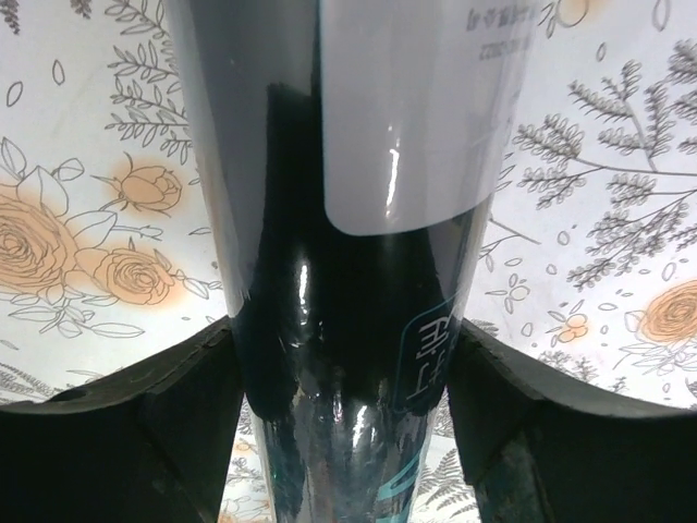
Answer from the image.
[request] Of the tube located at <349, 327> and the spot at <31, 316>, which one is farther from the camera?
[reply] The spot at <31, 316>
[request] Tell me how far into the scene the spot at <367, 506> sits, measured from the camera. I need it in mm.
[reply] 132 millimetres
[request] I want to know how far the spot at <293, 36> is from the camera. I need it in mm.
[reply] 61 millimetres
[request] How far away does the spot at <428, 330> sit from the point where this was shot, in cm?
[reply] 9.9 centimetres
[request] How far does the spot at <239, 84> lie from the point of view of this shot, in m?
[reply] 0.068 metres
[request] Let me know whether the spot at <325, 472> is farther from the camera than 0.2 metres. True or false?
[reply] False
